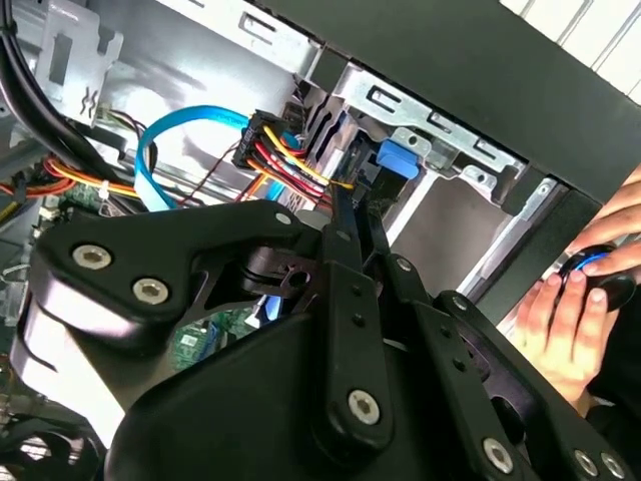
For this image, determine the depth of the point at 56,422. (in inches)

13.4 inches

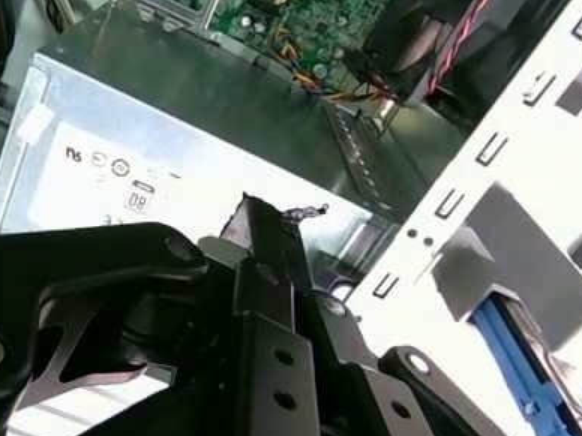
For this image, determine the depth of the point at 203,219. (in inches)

8.7 inches

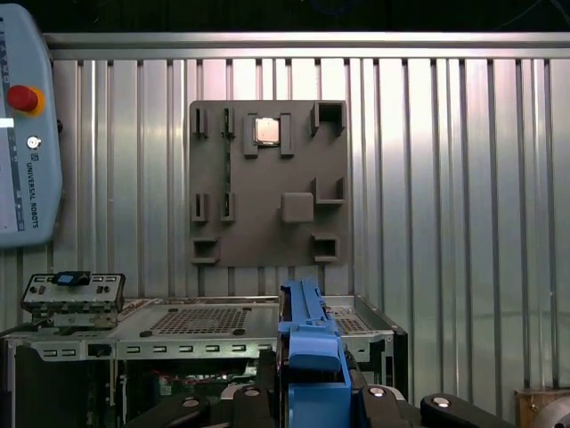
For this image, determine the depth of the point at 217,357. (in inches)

11.5 inches

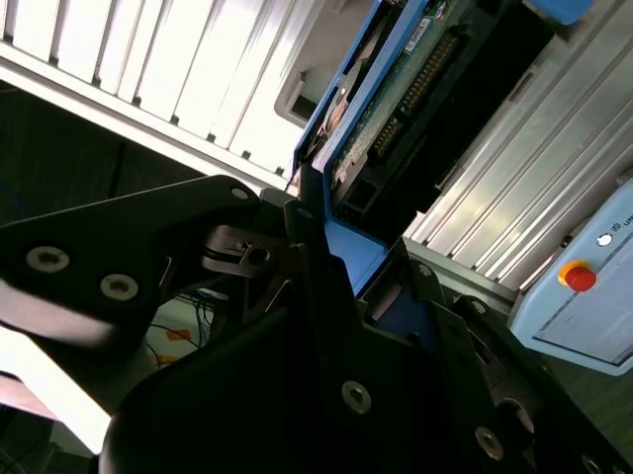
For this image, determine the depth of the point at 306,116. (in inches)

14.3 inches

